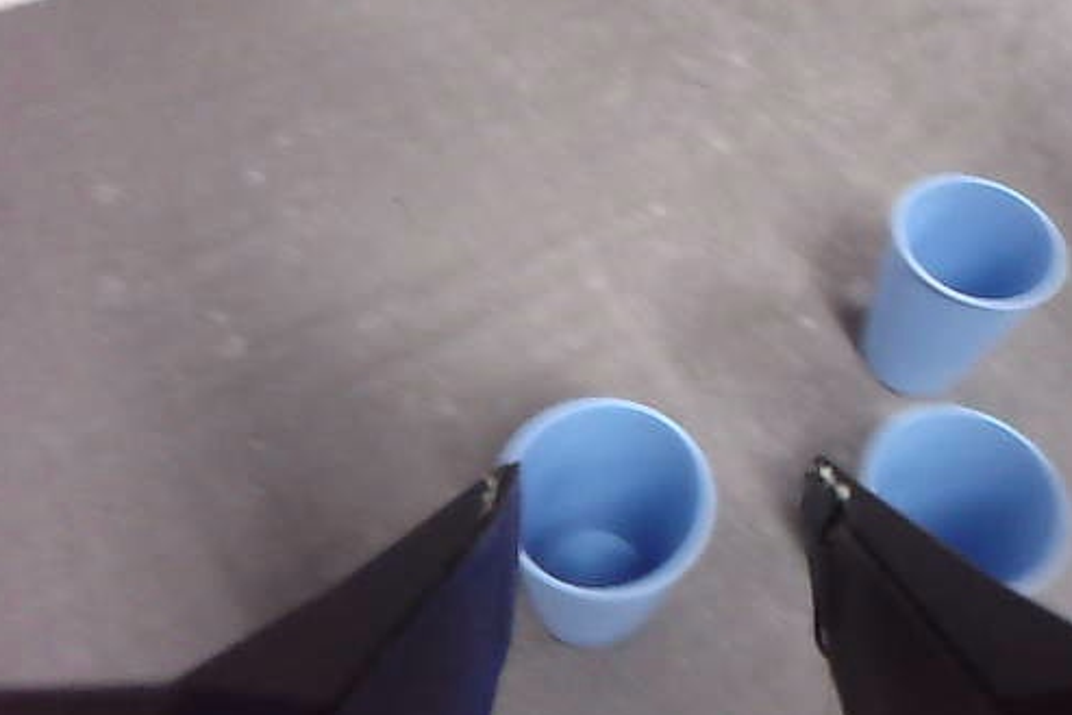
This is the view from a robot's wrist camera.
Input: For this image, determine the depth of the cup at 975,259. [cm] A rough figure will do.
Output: 53
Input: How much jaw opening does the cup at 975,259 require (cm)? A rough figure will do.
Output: 8
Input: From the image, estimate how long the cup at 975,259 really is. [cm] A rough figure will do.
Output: 12
